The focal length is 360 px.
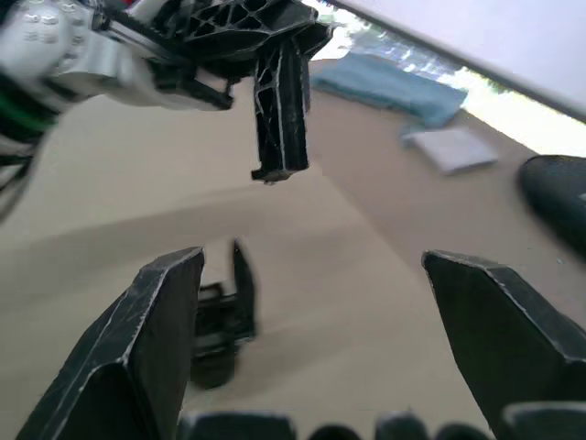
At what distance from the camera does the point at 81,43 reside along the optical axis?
216 millimetres

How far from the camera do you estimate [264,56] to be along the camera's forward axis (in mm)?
176

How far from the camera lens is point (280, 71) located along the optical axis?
0.17m

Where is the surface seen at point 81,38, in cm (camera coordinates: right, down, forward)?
(-13.1, -10.8, 21.5)

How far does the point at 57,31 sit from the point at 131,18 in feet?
0.18

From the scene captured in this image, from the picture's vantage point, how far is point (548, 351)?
2.38 inches

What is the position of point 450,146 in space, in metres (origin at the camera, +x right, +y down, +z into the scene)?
(0.248, -0.114, 0.576)

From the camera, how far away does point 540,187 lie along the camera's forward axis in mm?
491

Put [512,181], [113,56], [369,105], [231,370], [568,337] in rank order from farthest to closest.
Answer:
[369,105], [512,181], [231,370], [113,56], [568,337]

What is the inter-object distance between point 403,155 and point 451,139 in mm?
96

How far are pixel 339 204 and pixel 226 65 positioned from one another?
0.938 feet

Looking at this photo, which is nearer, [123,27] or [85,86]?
[123,27]

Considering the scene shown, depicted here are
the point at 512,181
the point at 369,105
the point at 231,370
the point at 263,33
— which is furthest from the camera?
the point at 369,105

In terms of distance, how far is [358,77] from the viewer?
2.393 feet

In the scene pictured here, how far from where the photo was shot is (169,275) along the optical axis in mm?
75

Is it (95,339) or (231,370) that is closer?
(95,339)

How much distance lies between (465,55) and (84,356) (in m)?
1.00

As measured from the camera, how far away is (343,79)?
28.05 inches

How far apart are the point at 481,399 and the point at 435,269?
0.03 m

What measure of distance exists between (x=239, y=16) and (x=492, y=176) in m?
0.50

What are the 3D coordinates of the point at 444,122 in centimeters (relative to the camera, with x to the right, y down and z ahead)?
(26.5, -16.9, 64.1)

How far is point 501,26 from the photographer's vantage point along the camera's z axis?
2.571ft

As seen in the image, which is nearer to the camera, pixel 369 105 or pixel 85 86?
pixel 85 86
